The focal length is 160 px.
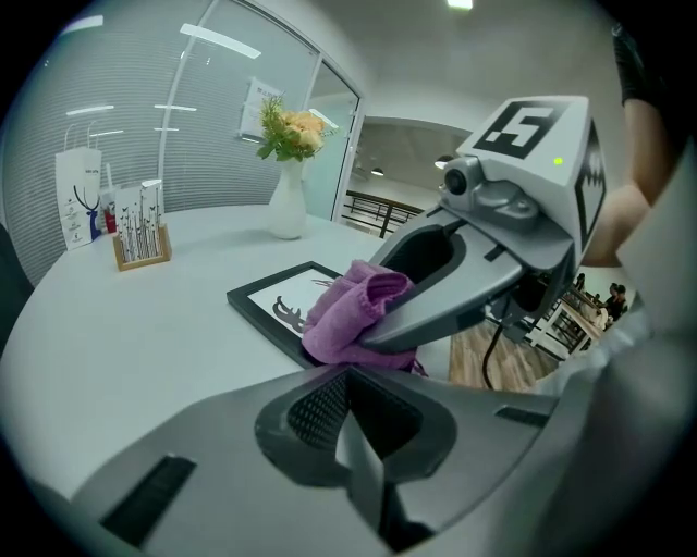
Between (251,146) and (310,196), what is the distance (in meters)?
1.267

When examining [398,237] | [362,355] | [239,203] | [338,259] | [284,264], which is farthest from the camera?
[239,203]

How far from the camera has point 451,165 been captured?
0.100 metres

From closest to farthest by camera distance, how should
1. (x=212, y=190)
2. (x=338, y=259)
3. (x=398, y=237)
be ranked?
(x=398, y=237), (x=338, y=259), (x=212, y=190)

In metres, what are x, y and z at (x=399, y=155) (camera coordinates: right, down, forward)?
(1.231, -3.047, 3.344)

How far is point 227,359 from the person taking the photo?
0.111 metres

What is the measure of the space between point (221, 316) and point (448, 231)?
0.758ft

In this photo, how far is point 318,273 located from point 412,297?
0.181m

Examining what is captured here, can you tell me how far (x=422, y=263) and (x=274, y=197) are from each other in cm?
37.4

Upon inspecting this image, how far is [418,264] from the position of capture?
0.459 feet

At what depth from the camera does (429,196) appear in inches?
143.28

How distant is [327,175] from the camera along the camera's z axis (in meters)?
2.061

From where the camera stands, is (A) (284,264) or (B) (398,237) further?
(A) (284,264)

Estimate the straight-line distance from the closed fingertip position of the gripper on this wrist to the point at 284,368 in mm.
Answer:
65

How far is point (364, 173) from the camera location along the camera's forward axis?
12.203ft

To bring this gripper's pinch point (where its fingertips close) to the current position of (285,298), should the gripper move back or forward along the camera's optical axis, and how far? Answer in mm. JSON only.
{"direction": "forward", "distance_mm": 79}

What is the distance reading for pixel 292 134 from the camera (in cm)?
26.2

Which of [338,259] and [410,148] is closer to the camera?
[338,259]

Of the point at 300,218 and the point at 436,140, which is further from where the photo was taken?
the point at 436,140

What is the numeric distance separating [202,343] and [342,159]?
8.233ft

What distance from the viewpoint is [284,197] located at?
0.352 m

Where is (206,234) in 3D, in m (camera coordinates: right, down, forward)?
(-0.361, -0.115, 0.333)

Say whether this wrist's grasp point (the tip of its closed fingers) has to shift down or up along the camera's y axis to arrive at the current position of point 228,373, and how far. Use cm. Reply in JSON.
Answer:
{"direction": "down", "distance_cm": 2.0}

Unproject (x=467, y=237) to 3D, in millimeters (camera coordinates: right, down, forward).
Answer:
(87, -31, 102)

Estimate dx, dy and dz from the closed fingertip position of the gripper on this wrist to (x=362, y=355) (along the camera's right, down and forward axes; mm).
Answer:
(2, 5, 9)

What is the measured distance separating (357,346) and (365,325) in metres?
0.025

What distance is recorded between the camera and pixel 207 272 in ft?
0.674
